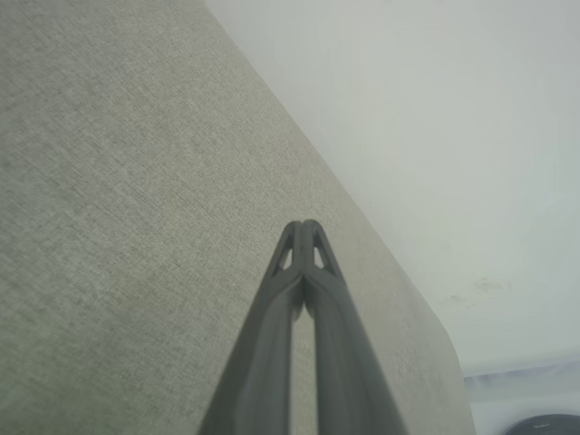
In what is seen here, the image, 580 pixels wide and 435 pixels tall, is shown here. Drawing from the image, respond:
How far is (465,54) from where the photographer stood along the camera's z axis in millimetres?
474

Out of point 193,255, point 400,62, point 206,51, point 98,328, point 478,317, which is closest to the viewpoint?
point 98,328

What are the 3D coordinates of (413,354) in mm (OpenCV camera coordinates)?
(171, 191, 402)

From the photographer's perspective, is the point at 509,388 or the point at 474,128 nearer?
the point at 474,128

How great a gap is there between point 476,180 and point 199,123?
0.61 metres

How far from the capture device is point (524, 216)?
642 mm

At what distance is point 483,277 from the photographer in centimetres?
78.3

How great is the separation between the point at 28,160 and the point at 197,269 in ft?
0.32

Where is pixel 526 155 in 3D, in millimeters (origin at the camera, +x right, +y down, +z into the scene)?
(486, -127, 557)

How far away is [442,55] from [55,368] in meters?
0.61

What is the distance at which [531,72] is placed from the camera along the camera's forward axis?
46.6cm

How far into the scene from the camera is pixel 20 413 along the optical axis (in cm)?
11.4

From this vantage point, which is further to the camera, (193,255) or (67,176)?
(193,255)

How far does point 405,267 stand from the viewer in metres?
0.81

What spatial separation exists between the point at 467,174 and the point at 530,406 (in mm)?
890

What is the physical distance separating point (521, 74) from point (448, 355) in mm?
541

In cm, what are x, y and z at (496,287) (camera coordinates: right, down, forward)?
(59.0, 20.1, 79.5)

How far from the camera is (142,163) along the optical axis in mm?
188

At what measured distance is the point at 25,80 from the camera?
0.506 ft

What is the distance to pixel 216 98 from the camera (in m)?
0.28

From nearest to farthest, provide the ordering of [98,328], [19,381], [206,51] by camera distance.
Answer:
[19,381]
[98,328]
[206,51]
